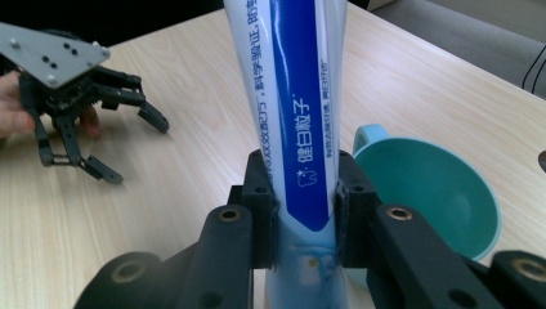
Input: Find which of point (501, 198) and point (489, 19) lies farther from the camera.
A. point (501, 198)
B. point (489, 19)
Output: B
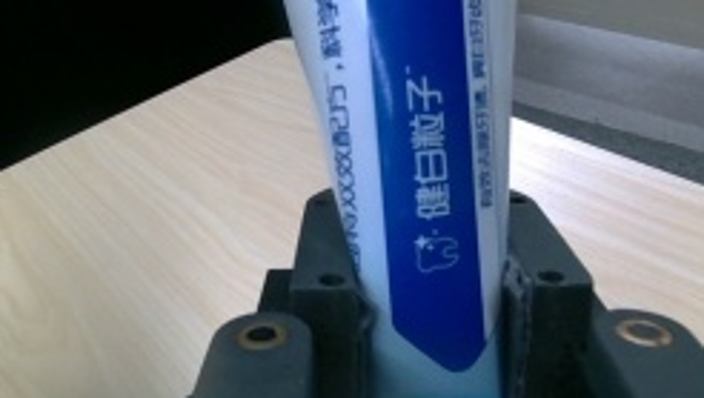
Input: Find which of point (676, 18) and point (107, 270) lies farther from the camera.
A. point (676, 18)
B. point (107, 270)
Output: A
